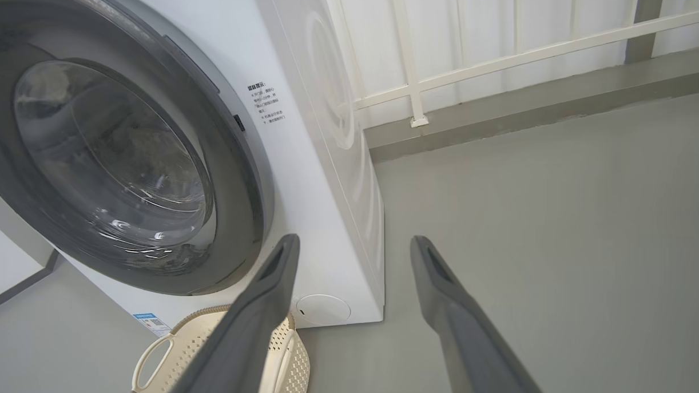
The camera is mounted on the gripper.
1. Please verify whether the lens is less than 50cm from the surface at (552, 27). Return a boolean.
false
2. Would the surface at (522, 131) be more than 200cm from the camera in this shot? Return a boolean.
false
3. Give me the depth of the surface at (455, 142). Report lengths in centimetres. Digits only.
104.7
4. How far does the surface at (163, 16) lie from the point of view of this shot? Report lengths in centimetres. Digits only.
28.4
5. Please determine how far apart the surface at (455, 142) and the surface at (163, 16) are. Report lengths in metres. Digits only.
0.964
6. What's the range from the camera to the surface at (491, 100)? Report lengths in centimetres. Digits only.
111.2
